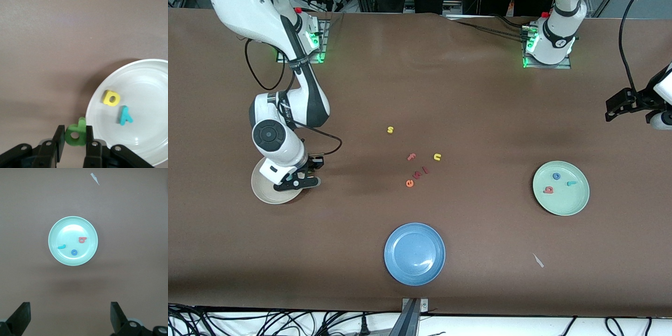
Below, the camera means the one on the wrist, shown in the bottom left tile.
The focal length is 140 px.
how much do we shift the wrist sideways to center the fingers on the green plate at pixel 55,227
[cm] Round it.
left 8
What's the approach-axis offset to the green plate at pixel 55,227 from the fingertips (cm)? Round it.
39
